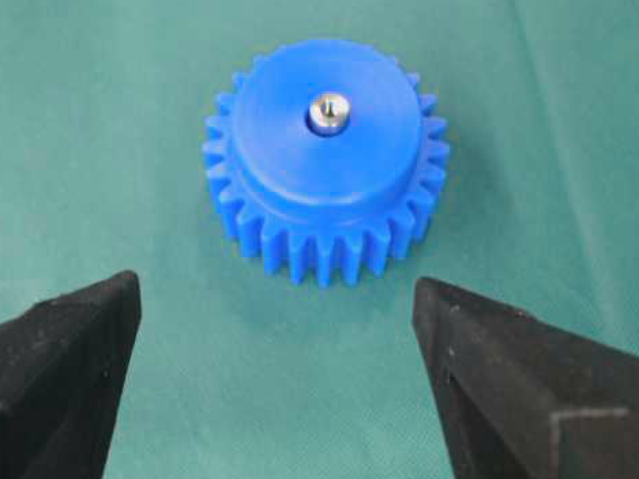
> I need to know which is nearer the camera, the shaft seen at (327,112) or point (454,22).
The shaft seen at (327,112)
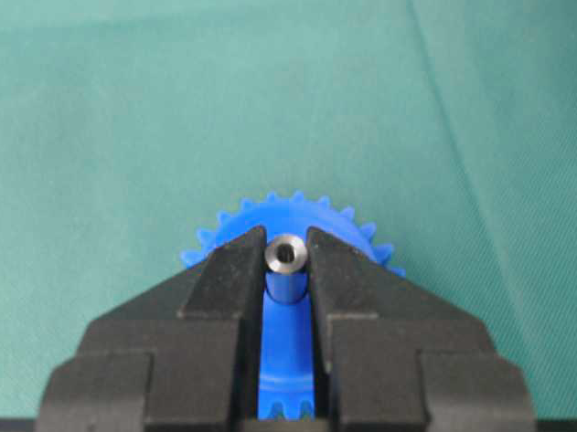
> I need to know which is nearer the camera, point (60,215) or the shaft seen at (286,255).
The shaft seen at (286,255)
